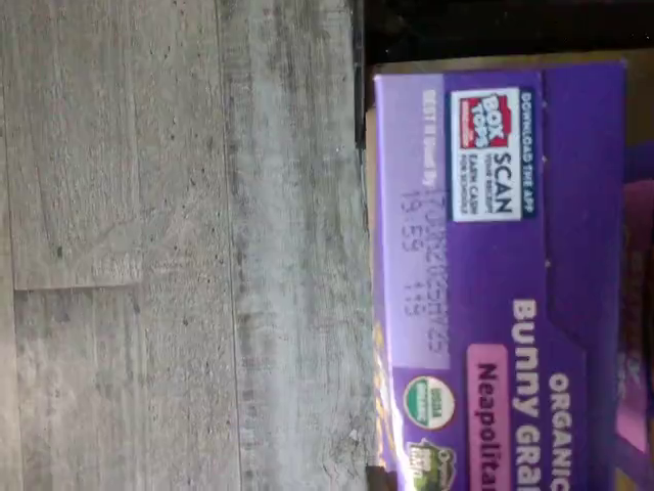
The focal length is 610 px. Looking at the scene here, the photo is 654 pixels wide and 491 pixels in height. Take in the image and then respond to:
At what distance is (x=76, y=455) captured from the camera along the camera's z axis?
0.40 m

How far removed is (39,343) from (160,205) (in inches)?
4.67

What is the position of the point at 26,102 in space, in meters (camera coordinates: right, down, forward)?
(-0.199, -0.099, 0.399)

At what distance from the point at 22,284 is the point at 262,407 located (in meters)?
0.17

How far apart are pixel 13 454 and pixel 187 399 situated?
0.391ft

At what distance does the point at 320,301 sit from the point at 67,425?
0.18 metres

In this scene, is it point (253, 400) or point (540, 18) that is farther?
point (253, 400)

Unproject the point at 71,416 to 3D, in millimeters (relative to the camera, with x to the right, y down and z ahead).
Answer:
(-170, 103, 399)

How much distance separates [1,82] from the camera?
1.311 ft

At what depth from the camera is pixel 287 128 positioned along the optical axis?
0.40 m

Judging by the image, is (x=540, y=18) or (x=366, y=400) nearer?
(x=540, y=18)

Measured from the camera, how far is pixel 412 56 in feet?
1.03

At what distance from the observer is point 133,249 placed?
0.40 m

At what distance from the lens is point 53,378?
400mm

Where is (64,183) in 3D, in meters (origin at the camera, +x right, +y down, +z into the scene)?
(-0.174, -0.047, 0.399)

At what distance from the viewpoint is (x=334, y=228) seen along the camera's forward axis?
39.5 cm

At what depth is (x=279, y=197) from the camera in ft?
1.30

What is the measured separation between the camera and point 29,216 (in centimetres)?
40.0

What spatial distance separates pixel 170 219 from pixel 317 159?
0.10 m

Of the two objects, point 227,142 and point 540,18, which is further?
point 227,142

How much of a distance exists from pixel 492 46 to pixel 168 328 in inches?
10.04
